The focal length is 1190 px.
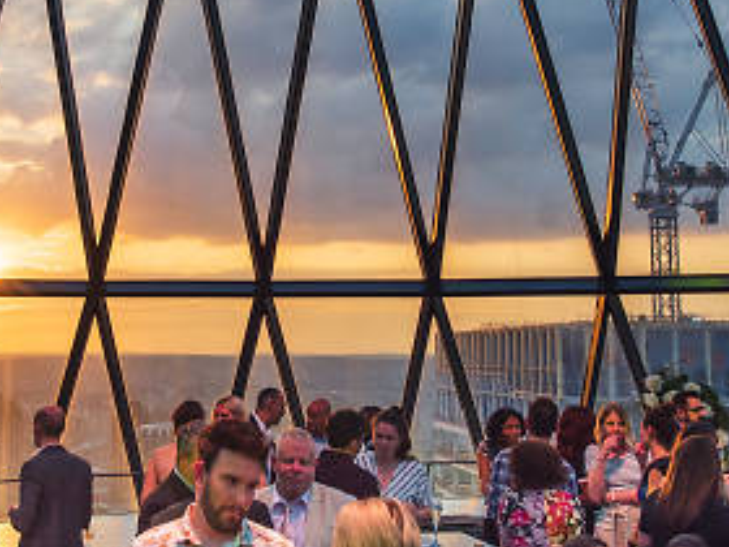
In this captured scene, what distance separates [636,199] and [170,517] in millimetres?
7138

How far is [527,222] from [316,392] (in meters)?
2.67

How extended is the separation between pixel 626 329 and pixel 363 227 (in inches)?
106

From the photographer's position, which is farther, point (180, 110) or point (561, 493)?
point (180, 110)

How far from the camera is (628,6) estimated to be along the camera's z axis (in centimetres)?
1134

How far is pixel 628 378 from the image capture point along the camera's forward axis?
11751mm

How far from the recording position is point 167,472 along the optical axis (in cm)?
745

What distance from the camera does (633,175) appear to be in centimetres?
1180

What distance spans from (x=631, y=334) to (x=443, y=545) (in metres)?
4.46

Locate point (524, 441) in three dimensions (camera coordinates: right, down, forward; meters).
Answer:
(0.88, 0.92, 6.86)

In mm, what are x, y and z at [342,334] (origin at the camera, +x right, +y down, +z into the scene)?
(-236, 599, 12000)

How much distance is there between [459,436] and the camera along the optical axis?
39.8 ft

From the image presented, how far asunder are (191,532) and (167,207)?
8384mm

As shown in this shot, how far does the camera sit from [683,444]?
6.54 metres

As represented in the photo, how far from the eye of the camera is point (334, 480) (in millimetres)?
6877

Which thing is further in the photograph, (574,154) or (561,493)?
(574,154)

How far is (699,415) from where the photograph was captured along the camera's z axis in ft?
29.9

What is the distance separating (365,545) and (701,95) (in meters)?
9.14

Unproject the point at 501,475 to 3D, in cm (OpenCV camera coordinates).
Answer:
(79, 118, 727)

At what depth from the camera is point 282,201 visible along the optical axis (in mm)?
11917

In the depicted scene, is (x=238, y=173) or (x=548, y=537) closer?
(x=548, y=537)
